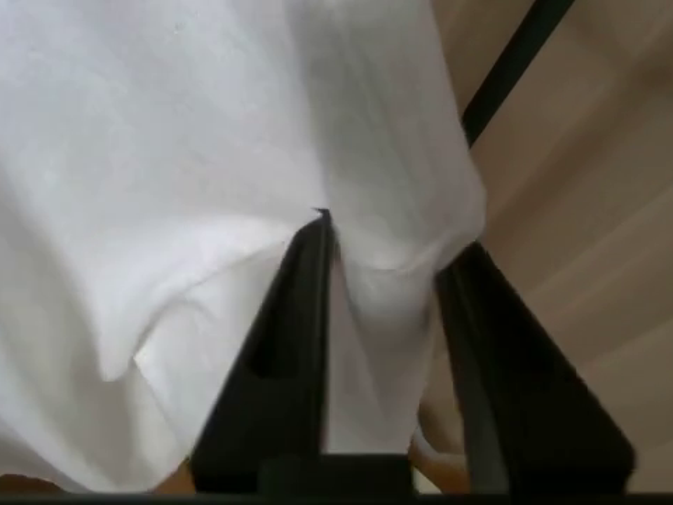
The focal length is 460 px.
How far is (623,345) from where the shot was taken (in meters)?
0.660

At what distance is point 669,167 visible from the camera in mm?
483

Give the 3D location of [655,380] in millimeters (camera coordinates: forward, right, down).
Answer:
(664, 486, 195)

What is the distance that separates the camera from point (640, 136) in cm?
48.6

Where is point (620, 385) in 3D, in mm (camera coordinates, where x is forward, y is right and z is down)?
(709, 460, 215)

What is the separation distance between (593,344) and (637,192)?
10.95 inches

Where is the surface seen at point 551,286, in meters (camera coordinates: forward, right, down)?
(0.676, 0.329, 0.052)

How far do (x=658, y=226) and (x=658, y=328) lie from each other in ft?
0.564

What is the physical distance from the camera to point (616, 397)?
0.732 metres

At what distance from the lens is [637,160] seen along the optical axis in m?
0.501

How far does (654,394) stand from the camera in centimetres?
68.2

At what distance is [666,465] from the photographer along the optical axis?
29.68 inches

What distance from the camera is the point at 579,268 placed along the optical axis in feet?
2.055

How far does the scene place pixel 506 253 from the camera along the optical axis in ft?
2.298
